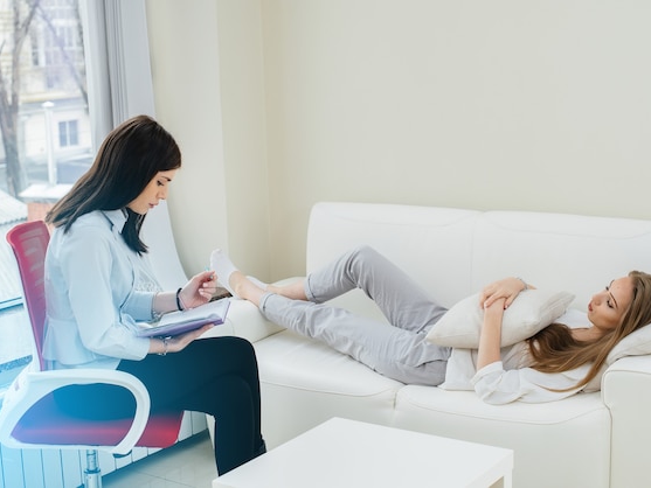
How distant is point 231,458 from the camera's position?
255 cm

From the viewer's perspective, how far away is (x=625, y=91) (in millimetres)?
3204

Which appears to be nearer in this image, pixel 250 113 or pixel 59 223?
pixel 59 223

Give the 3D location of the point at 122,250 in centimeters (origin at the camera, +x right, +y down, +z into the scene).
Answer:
(-55, 2, 251)

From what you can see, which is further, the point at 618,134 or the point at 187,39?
the point at 187,39

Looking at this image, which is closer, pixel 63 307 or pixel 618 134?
pixel 63 307

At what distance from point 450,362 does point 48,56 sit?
6.50 feet

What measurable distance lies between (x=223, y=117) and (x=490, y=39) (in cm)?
116

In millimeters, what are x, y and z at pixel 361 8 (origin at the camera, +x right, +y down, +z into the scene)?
(148, -965, 3779)

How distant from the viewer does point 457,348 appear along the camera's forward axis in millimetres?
2994

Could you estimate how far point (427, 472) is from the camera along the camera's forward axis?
2.20 meters

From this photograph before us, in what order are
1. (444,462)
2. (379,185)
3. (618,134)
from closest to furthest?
(444,462)
(618,134)
(379,185)

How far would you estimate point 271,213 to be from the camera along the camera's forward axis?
13.9 ft

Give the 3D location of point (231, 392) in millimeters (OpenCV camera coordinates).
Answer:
(-259, 412, 2553)

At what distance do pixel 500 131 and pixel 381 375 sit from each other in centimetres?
107

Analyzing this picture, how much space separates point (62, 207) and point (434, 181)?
1.69m

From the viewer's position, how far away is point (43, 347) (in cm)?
240

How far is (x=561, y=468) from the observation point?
2.61 meters

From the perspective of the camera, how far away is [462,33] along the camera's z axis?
353cm

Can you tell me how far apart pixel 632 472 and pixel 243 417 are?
1.11m

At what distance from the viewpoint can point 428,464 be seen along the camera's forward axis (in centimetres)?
225

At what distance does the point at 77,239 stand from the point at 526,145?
178 centimetres

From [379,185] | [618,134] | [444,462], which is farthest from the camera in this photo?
[379,185]
